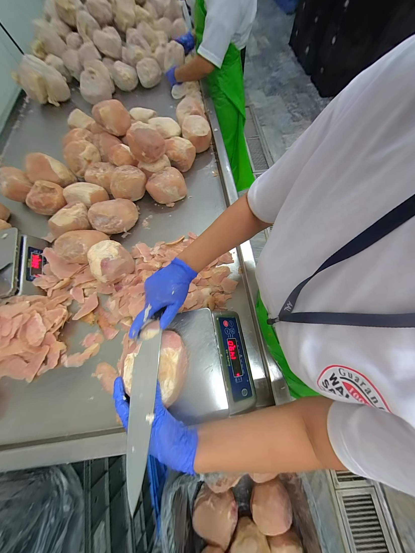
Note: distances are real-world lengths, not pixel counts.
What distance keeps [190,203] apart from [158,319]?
500 mm

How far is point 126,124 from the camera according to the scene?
76.7cm

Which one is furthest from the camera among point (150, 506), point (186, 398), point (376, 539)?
point (376, 539)

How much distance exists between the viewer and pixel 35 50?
4.041 feet

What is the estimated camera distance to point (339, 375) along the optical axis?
0.207 meters

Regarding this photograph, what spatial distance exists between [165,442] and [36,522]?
352 mm

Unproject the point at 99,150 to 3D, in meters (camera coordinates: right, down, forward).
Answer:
(-0.460, -0.535, 0.792)

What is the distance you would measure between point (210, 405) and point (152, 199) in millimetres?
703

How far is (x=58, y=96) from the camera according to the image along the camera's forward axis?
1.069 m

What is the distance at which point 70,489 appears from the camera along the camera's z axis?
1.422 feet

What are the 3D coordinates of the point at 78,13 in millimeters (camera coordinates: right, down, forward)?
(-876, -1783, 1263)

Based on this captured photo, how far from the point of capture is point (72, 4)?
124.1cm

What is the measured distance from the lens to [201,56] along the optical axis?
2.699 ft

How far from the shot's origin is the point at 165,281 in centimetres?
37.0

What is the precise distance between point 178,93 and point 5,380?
4.579 feet

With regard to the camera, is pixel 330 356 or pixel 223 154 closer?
pixel 330 356

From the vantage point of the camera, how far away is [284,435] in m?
0.279

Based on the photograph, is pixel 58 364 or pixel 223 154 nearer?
pixel 58 364

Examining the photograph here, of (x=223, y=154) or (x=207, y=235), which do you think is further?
(x=223, y=154)

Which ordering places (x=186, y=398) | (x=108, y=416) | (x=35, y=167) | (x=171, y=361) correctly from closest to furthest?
(x=171, y=361), (x=186, y=398), (x=108, y=416), (x=35, y=167)

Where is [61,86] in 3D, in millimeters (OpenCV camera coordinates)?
(-824, -1075, 1055)

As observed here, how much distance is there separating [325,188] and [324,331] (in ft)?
0.555

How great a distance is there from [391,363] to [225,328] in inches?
12.87
